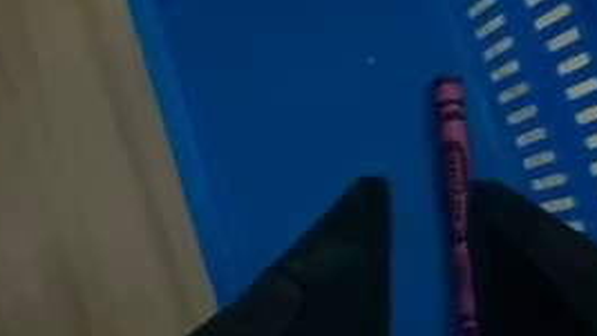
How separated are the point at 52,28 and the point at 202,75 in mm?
41

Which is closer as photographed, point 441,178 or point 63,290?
point 63,290

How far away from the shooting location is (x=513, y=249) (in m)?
0.086

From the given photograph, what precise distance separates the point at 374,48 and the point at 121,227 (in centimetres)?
8.7

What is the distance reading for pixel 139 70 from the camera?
20.2 cm

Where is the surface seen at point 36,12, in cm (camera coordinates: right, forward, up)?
(-7.0, 19.9, 4.2)

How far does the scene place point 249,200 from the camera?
0.202 metres

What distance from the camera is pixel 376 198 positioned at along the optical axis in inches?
3.90

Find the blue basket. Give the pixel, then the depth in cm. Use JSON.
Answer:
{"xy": [584, 79], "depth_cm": 18.3}

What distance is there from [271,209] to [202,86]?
39 mm

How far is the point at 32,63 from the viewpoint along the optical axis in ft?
0.644

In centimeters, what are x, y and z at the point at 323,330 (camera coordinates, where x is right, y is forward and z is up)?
(0.2, 6.5, -1.4)

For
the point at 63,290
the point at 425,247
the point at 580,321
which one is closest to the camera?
the point at 580,321

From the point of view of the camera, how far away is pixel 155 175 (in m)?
0.199

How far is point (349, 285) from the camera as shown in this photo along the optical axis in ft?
0.244

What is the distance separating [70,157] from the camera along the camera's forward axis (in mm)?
195

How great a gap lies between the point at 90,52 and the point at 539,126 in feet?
0.415

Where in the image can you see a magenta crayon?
[452,180]

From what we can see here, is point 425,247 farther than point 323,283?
Yes
